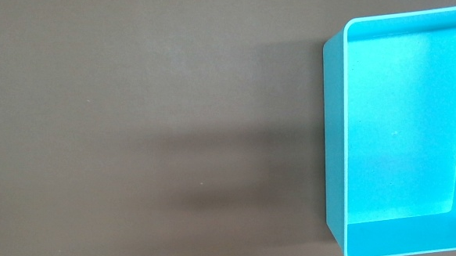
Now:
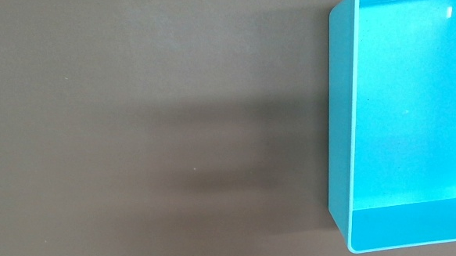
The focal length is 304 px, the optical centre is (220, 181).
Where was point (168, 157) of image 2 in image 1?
[177, 173]
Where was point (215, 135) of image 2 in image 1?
[221, 153]
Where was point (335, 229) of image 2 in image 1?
[333, 241]
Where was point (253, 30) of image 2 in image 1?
[256, 60]
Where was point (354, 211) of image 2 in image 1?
[350, 224]
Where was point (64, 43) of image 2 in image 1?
[88, 70]
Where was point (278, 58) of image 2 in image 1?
[278, 84]
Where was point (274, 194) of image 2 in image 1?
[275, 208]
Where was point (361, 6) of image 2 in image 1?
[349, 40]
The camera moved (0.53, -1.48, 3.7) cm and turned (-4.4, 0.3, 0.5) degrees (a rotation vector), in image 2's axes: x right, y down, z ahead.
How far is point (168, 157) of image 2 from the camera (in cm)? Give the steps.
Same point in image 1: (177, 173)
Lens distortion: small
With the camera's turn undone = (177, 173) rotated by (4.4, -0.3, -0.5) degrees = (175, 150)
Disparity in x = 175 - 168 = 7 px, too small to triangulate
Depth by eye: about 45.6 cm
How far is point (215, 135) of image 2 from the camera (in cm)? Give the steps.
Same point in image 1: (221, 153)
Lens distortion: small
With the camera's turn undone = (221, 153) rotated by (4.4, -0.3, -0.5) degrees = (219, 129)
Disparity in y = 129 - 135 = -6 px, too small to triangulate
Depth by eye: about 44.6 cm
